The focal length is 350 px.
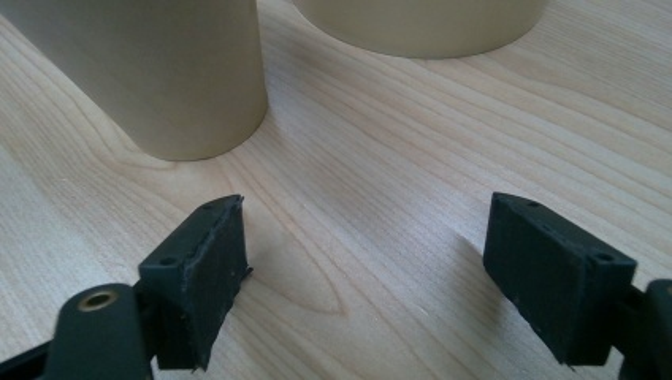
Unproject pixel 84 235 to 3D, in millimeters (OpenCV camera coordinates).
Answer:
(-79, 14, 108)

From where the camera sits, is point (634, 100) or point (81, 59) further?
point (634, 100)

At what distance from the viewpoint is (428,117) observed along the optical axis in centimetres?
13.2

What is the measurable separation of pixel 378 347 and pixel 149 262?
0.06 metres

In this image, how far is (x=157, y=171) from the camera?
120mm

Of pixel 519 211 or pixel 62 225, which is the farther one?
pixel 62 225

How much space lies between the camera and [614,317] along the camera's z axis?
0.06 m

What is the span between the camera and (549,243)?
0.07m

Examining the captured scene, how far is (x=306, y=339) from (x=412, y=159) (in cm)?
6.9

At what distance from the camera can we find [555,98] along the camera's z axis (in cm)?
13.6

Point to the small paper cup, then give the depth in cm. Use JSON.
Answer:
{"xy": [157, 70], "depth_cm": 8.5}

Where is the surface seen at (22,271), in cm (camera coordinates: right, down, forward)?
(-9.3, 2.4, 10.2)

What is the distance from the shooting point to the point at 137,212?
0.11 metres

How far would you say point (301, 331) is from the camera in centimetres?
9.4

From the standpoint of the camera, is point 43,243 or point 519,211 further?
point 43,243

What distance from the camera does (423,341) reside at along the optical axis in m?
0.09

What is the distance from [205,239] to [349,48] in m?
0.12
